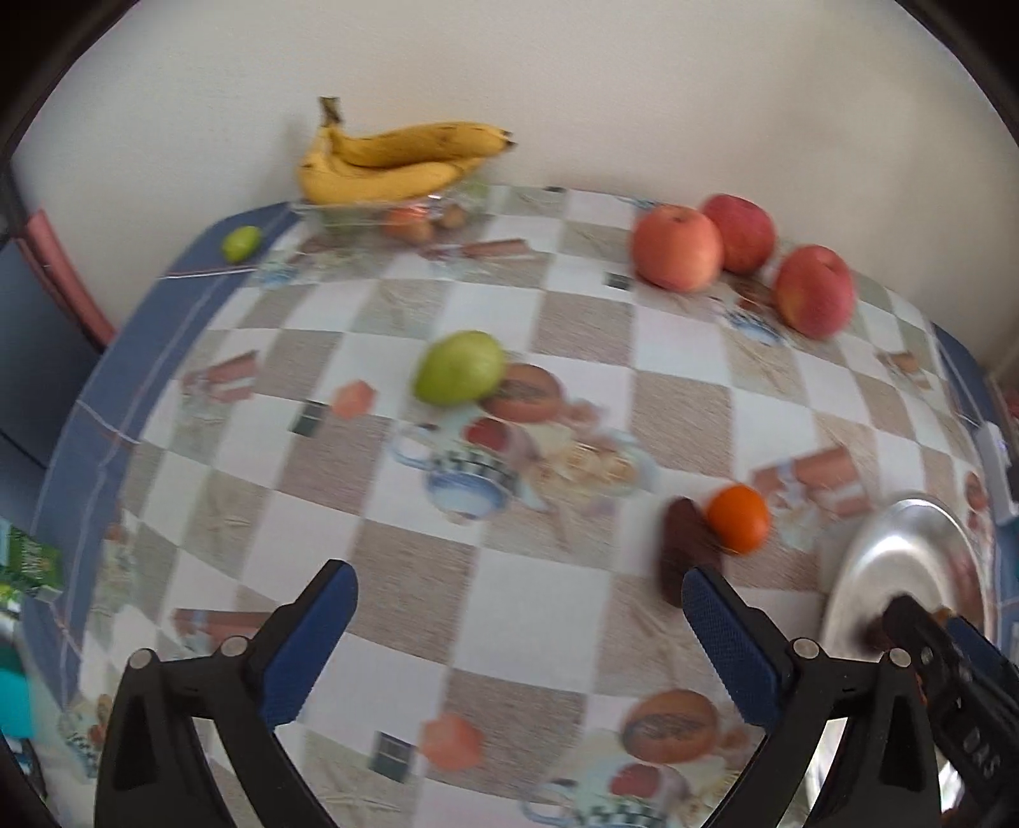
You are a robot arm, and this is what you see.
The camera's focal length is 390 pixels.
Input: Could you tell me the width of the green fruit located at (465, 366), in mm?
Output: 51 mm
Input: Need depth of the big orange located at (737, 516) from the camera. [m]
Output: 0.164 m
